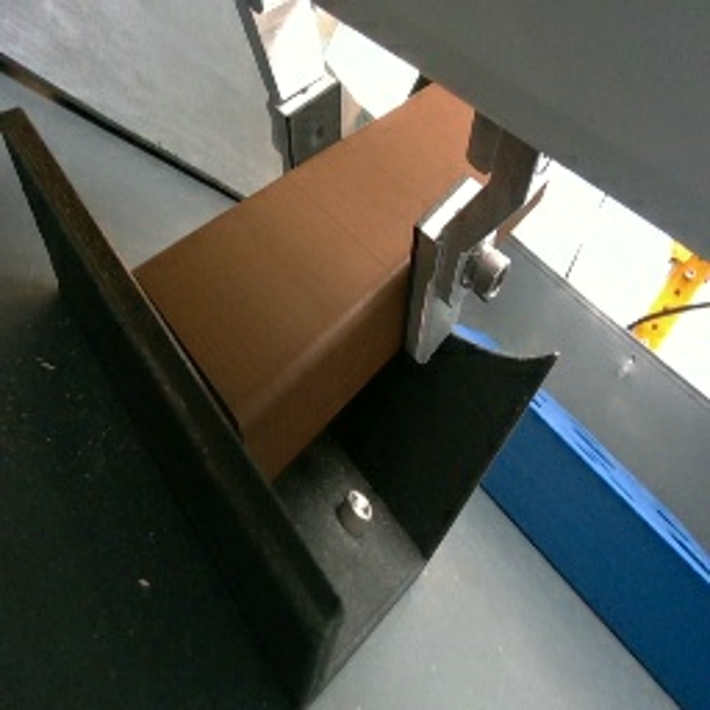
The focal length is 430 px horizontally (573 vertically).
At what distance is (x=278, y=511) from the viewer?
2.56 inches

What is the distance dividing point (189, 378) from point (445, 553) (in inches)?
5.55

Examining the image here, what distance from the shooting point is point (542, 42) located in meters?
0.061

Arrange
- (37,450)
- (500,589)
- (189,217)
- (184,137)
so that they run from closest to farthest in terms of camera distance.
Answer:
(37,450) < (500,589) < (189,217) < (184,137)

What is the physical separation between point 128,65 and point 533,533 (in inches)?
14.13

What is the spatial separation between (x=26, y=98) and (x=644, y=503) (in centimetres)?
43.4

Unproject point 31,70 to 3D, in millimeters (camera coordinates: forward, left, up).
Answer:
(246, 181, 123)

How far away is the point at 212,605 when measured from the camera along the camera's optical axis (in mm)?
94

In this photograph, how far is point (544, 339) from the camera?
537 mm

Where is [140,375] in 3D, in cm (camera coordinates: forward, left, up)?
(8.3, 4.0, -0.3)

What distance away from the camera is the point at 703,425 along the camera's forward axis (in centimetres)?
46.4

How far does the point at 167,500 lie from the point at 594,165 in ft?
0.337

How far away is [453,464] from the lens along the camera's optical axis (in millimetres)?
148

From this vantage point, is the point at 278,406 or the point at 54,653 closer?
the point at 54,653

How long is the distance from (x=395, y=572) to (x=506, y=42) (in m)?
0.112

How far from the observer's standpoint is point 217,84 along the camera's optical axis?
0.381 m

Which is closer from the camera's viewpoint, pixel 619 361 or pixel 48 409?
pixel 48 409

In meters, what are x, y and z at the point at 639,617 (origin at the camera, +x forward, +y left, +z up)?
(0.239, -0.163, -0.110)

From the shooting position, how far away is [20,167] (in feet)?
0.335

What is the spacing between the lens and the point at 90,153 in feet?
0.784

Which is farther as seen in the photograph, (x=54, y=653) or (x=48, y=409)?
(x=48, y=409)

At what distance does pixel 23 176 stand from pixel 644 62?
0.125 meters

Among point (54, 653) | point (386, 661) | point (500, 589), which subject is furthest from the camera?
point (500, 589)
